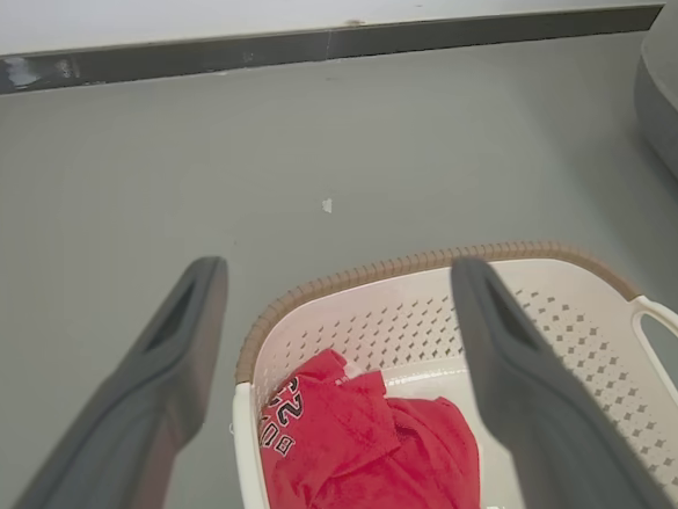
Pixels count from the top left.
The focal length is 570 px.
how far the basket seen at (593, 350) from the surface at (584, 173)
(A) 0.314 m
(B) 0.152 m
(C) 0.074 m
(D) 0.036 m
A
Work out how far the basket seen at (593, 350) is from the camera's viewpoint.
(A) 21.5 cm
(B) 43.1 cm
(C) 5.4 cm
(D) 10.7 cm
B
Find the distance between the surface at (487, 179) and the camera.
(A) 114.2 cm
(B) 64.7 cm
B
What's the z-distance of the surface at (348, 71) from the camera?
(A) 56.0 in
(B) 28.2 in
B
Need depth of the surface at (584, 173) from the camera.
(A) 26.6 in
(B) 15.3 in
A
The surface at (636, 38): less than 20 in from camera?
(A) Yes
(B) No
B
